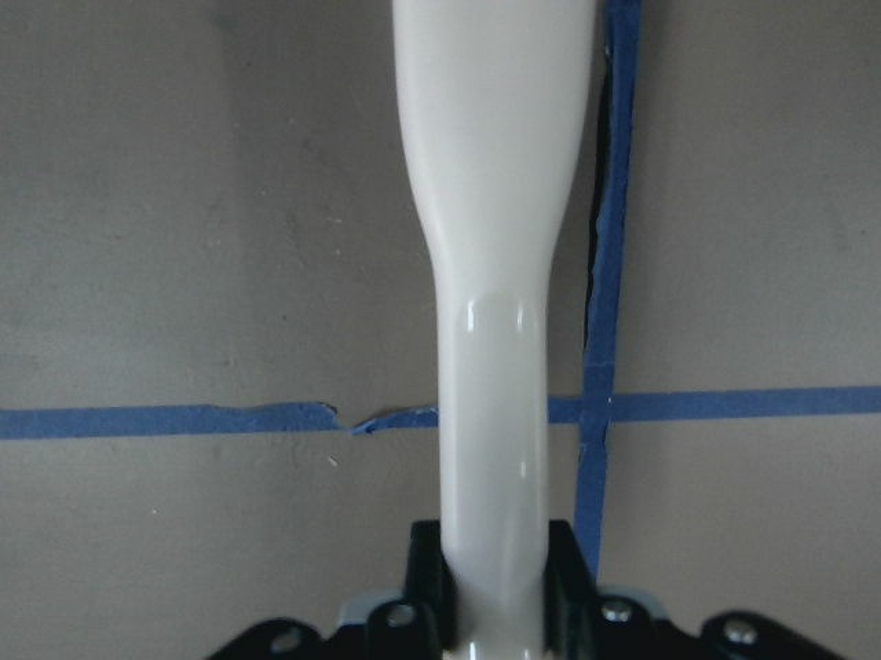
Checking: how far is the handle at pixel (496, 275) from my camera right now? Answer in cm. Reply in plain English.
The handle at pixel (496, 275) sits 13 centimeters from the camera.
